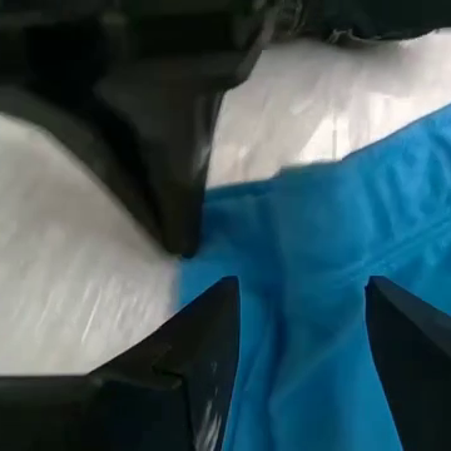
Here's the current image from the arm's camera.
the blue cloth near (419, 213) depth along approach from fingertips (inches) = 1.0
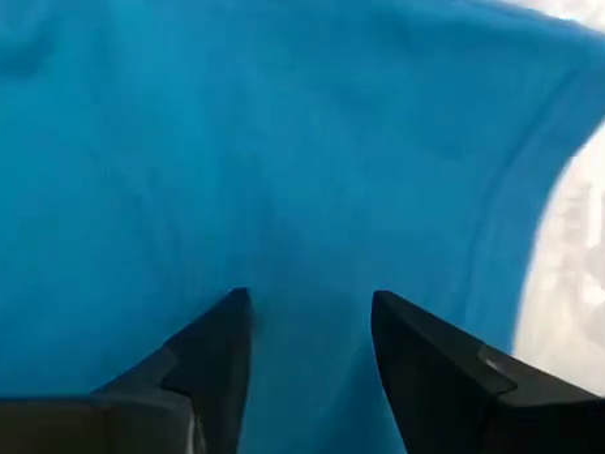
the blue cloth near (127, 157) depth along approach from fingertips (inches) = 0.9
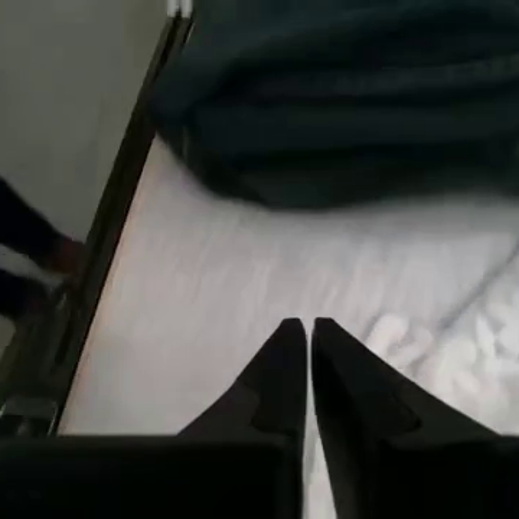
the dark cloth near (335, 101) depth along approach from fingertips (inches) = 6.9
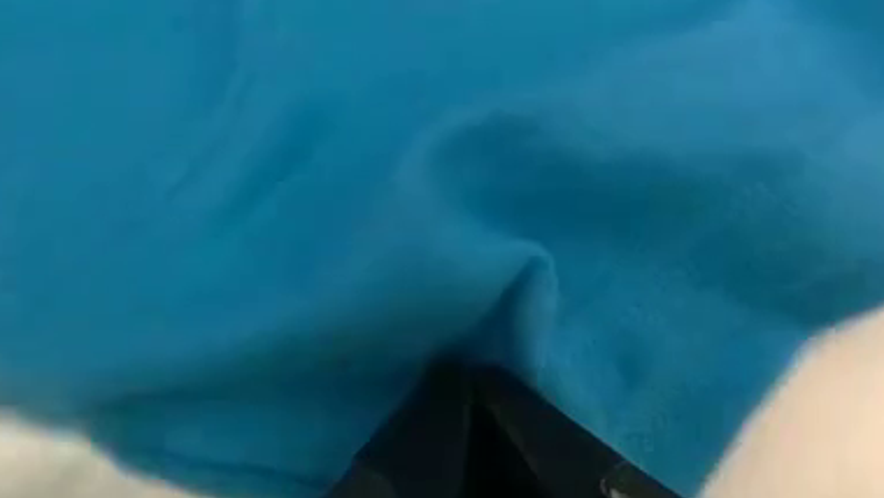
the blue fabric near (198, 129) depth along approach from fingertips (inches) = 0.6
